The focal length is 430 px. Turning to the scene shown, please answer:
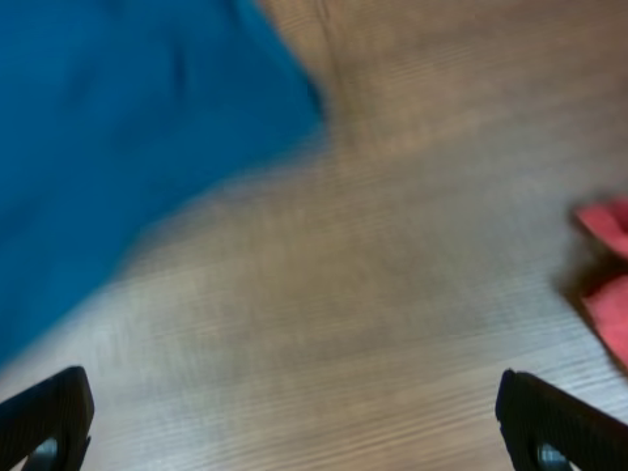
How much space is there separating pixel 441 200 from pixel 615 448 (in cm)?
15.9

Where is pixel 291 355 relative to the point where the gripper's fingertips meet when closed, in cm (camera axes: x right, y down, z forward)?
(-0.9, 2.7, 12.4)

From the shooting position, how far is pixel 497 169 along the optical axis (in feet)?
0.697

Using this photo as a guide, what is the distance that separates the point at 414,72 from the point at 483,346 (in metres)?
0.142

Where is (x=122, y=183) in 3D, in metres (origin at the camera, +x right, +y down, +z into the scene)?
(-0.096, -0.026, 0.210)

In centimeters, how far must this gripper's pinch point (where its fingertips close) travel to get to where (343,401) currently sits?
13.7

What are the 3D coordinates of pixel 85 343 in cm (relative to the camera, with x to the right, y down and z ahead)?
(-11.9, 5.6, 21.7)

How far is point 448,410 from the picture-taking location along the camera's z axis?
0.728 ft

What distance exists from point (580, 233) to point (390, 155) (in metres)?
0.104

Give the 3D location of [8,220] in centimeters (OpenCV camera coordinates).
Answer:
(-15.6, -0.8, 21.1)

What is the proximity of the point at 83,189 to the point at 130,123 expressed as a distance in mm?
41

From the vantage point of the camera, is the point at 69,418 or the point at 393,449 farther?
the point at 393,449

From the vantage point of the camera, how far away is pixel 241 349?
8.60 inches

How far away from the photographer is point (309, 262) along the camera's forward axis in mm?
215

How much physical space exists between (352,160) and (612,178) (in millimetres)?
130

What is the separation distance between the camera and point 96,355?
21.8 cm

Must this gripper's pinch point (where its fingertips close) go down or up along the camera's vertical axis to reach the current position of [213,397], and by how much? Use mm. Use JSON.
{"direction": "down", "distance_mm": 50}

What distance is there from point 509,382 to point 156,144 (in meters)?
0.185

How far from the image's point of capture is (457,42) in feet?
0.680

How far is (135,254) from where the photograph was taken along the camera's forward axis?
214mm

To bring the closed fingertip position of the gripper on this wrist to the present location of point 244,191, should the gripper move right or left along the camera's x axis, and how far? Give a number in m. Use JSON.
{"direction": "left", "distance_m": 0.032}

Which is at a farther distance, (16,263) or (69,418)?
(16,263)

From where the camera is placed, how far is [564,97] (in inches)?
8.26

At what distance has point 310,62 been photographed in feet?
0.680
